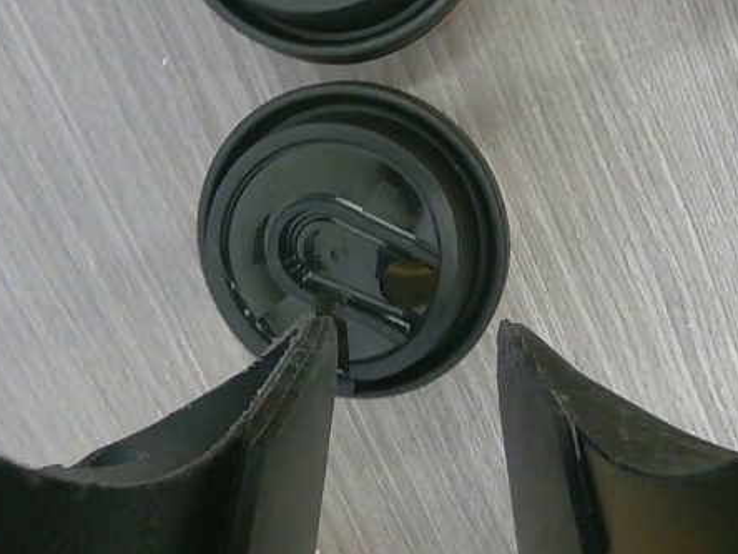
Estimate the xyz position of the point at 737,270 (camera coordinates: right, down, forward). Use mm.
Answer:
(144, -2, 242)

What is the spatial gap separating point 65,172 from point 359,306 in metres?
0.199

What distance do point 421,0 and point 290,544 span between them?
124 millimetres

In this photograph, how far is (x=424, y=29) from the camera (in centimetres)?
16.2

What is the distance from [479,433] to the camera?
0.952 feet

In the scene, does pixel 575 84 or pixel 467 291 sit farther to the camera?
pixel 575 84

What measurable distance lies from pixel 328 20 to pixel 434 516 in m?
0.234

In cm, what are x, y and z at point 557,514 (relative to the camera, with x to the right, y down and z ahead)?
(2.4, 3.1, 8.3)

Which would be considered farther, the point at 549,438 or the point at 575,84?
the point at 575,84

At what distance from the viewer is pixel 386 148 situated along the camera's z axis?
0.159m

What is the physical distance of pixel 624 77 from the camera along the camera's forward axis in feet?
0.769

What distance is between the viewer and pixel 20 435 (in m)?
0.360

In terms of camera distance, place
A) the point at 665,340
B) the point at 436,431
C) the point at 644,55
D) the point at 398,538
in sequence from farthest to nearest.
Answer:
the point at 398,538 → the point at 436,431 → the point at 665,340 → the point at 644,55

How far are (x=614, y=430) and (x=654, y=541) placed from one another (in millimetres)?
31

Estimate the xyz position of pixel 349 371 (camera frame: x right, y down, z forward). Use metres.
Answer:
(-0.005, 0.026, 0.180)

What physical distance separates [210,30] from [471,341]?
0.179 meters

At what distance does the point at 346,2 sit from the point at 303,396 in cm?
9.3

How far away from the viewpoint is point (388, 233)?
0.166 metres

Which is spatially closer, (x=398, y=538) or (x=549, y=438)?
(x=549, y=438)

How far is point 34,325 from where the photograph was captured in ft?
1.109

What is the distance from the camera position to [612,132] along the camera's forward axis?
241 mm

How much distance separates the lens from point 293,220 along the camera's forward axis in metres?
0.174

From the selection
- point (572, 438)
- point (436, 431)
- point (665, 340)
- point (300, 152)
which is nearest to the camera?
point (572, 438)
